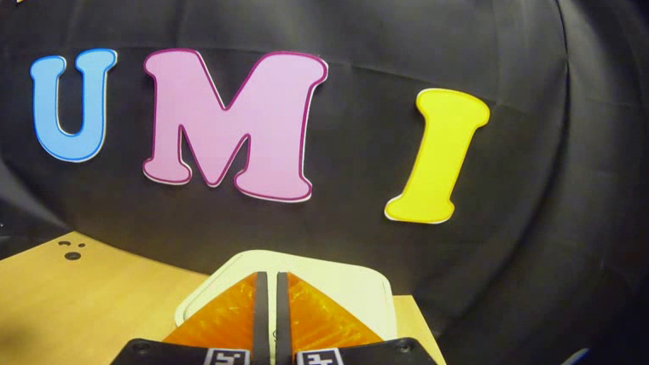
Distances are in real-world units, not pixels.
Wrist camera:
The vector from the spot at pixel 372,70 to the spot at pixel 431,8 has a length of two hundred three millimetres.
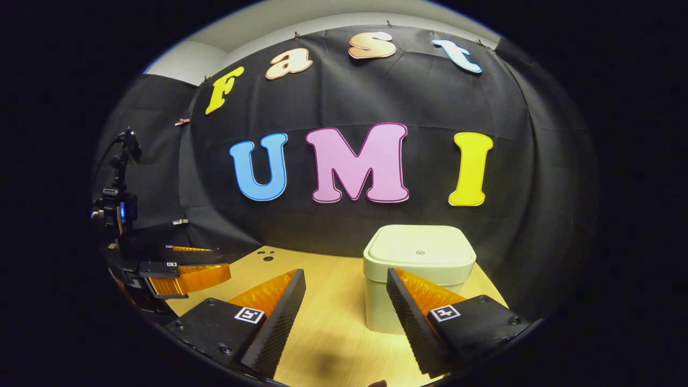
The vector from the garbage bin at 419,244 to the spot at pixel 453,285 has a length of one hundred twenty millimetres.
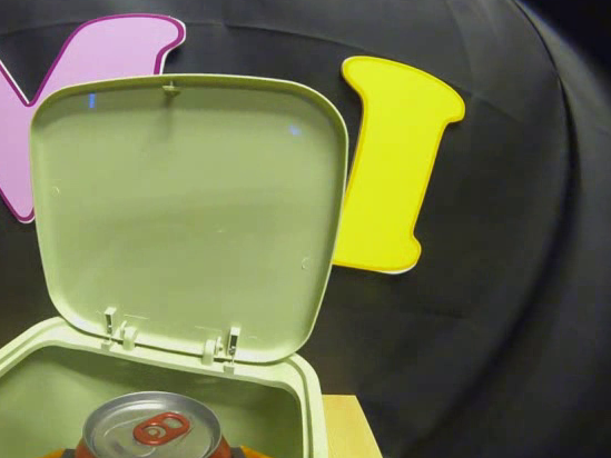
The vector from the spot at pixel 388,118 to the spot at pixel 312,210 has a length of two hundred forty-eight millimetres.
